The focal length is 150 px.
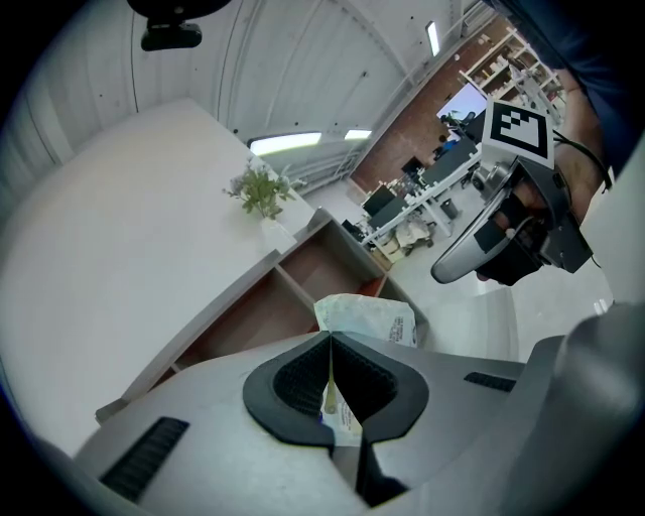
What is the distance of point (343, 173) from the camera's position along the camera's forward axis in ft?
13.58

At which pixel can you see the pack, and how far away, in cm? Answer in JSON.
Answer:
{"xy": [370, 314], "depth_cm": 11.6}

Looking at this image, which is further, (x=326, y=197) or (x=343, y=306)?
(x=326, y=197)

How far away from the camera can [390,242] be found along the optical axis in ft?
9.01

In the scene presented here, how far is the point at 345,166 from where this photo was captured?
4.09 meters

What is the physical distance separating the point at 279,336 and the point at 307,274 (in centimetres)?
22.2

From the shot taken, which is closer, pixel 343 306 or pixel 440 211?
pixel 343 306

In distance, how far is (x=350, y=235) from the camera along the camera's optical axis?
1.665 ft

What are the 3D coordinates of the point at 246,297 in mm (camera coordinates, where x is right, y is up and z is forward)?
(-211, -108, 368)

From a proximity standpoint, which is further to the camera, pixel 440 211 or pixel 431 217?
pixel 431 217

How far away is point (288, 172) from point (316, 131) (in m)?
1.19

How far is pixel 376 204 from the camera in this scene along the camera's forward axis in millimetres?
2445

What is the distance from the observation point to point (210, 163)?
1.683 ft

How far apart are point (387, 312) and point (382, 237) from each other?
9.485 feet

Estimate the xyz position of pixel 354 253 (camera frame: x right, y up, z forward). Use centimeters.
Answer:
(10.1, 1.2, 54.3)

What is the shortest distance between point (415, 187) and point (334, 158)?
245.7 centimetres

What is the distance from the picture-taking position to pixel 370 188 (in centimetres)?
450.7

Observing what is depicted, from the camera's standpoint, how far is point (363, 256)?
0.53m
